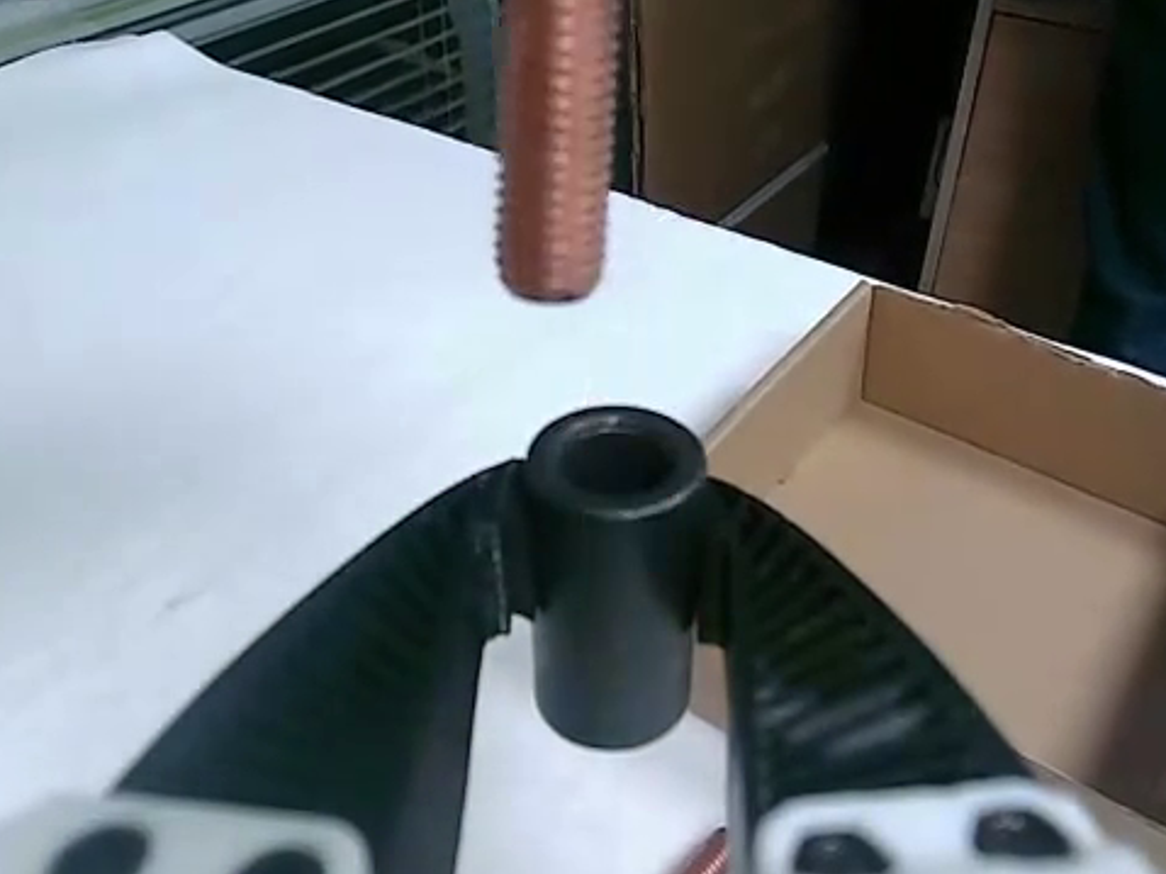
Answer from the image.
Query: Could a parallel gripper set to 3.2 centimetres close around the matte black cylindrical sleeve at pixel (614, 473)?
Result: Yes
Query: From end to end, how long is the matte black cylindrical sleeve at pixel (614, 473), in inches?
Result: About 1.6 inches
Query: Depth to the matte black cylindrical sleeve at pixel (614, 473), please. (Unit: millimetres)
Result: About 127 millimetres
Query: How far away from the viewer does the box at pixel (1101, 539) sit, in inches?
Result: About 14.2 inches
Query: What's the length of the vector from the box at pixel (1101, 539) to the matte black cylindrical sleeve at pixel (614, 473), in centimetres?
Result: About 28.4 centimetres
